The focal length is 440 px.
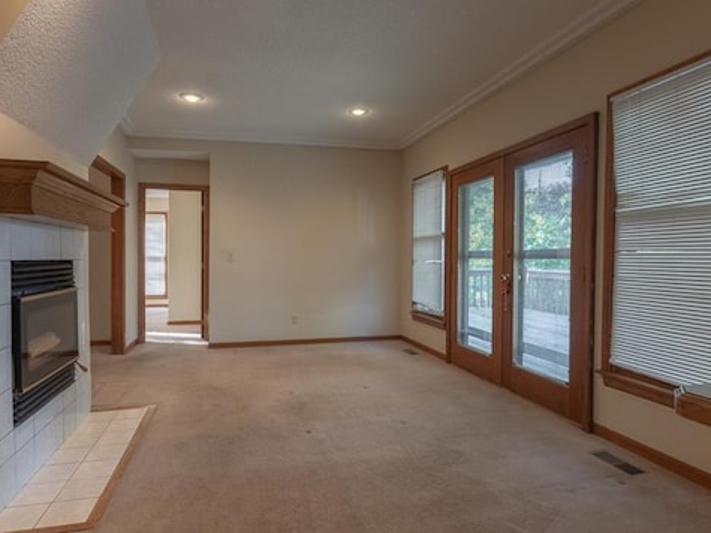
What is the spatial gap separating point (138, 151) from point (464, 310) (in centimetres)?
428

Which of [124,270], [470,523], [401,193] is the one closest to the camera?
[470,523]

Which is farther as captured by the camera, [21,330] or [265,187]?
[265,187]

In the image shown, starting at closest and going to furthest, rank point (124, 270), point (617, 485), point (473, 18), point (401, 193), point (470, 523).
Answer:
point (470, 523)
point (617, 485)
point (473, 18)
point (124, 270)
point (401, 193)

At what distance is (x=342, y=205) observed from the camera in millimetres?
5789

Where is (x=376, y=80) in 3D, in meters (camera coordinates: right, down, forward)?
(0.17, -1.59, 3.75)

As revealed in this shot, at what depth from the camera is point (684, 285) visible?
232 cm

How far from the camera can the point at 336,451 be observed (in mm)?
2531

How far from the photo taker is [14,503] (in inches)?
75.2

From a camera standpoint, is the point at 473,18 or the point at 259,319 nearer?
the point at 473,18

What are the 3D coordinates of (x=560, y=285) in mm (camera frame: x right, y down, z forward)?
(1485, 136, 3238)

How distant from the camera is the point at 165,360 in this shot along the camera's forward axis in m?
4.74

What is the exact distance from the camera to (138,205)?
18.3 feet

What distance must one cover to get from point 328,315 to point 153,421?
9.95ft

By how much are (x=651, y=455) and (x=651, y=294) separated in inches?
34.9

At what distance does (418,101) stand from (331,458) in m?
3.34

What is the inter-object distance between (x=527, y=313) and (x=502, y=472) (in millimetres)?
1595

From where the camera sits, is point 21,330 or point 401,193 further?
point 401,193

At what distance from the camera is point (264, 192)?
5.49 m

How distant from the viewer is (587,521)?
74.3 inches

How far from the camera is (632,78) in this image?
2.62 metres

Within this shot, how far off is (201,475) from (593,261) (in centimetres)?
267

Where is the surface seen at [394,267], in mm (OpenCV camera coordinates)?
(521, 10, 6028)
